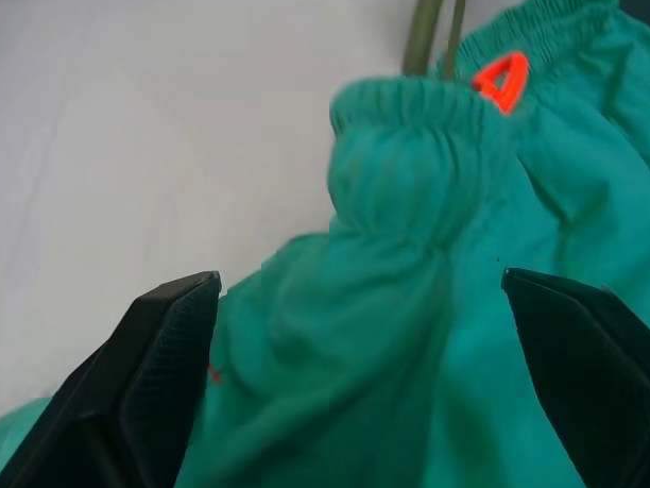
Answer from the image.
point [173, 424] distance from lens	2.9 inches
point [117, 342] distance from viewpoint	2.7 inches
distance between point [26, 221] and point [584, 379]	13.8 inches
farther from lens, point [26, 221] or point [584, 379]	point [26, 221]
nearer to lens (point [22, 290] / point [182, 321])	point [182, 321]
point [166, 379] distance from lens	2.8 inches
